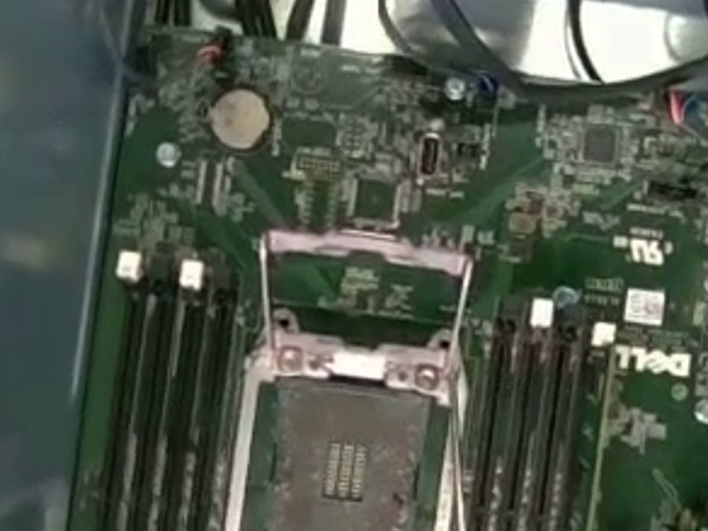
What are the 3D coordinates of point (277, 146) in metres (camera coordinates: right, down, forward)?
(-0.026, -0.040, 0.335)

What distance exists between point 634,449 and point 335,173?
140 mm

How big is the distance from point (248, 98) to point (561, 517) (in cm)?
17.7

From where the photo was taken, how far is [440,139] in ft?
1.057

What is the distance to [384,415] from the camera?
32.4cm

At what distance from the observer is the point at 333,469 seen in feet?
1.065

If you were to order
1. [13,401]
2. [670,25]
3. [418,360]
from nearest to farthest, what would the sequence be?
[13,401] < [418,360] < [670,25]

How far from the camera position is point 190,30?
1.109ft

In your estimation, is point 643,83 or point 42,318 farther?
point 643,83

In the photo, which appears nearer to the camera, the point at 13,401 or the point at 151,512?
the point at 13,401

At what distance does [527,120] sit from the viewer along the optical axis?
331 millimetres

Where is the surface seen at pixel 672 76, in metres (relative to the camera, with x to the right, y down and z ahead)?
(0.107, -0.063, 0.319)

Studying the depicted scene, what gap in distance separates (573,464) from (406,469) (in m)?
0.057

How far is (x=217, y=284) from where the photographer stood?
1.041ft

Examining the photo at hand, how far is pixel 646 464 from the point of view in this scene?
1.057 feet

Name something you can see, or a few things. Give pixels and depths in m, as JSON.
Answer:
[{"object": "socket", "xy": [343, 469], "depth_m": 0.324}]

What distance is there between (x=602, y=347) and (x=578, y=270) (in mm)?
31

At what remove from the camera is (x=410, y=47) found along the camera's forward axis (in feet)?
1.120
